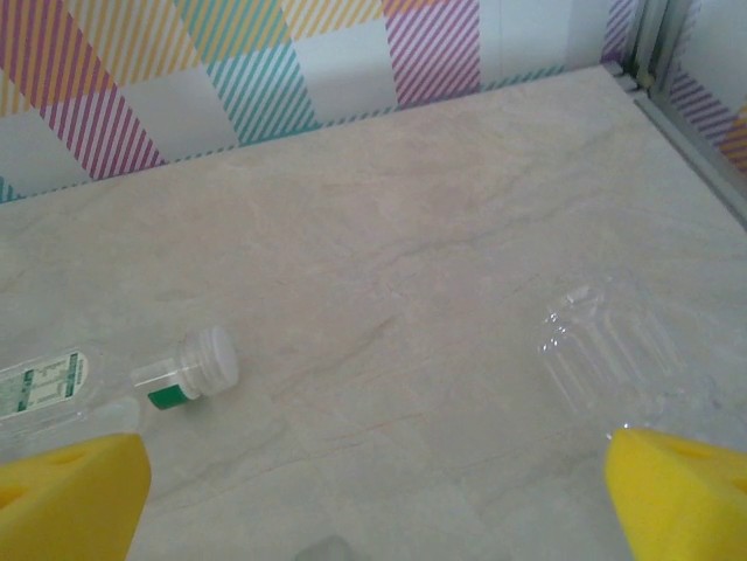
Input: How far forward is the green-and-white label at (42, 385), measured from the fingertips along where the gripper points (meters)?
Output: Approx. 0.133 meters.
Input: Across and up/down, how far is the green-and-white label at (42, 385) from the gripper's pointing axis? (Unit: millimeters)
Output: Left: 184 millimeters, down: 91 millimeters.
